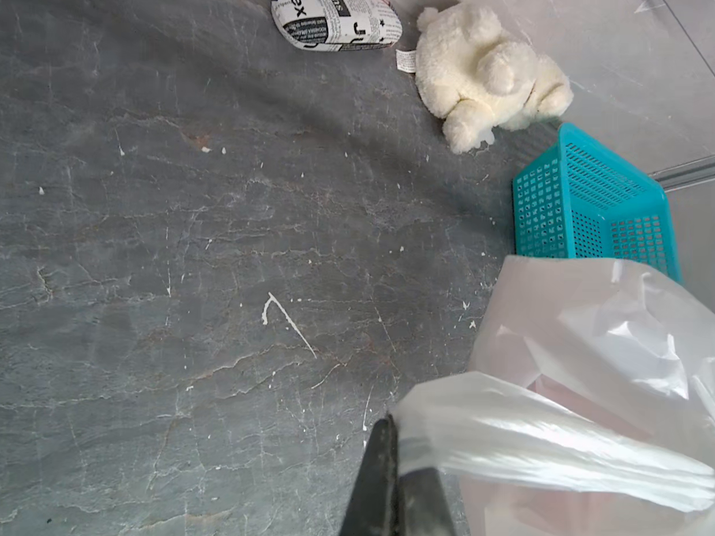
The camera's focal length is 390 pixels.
Not the pixel distance, the real one: how far is pixel (433, 201) from pixel (399, 450)? A rough figure will do. Answer in a sentence.
The distance separating pixel (433, 201) and pixel (399, 450) is roughly 16 inches.

From this vantage point, how far off is pixel (399, 450)? A rough figure will do. Answer in a sentence.
From the viewpoint of this photo, pixel (399, 450) is 3 inches away.

Tell me the distance from the viewpoint to pixel (659, 179). A rough figure will do. Answer in a sentence.
The distance between the lens and pixel (659, 179) is 31 inches.

Quick one: depth of pixel (278, 60)? A rough figure will do. Answer in a sentence.
Measured from the camera, pixel (278, 60) is 15 inches away.

Do you think pixel (433, 201) or pixel (395, 441) is closer to the camera? Answer in a sentence.
The nearer to the camera, of pixel (433, 201) and pixel (395, 441), is pixel (395, 441).

So how far away from us is pixel (623, 51) in this picture? A rough figure will do. Answer in a sentence.
The distance between the lens and pixel (623, 51) is 20 inches.

Please report the distance between the lens and pixel (79, 126). A rough figure will do. Answer in a sentence.
Pixel (79, 126) has a depth from the camera of 11 inches.

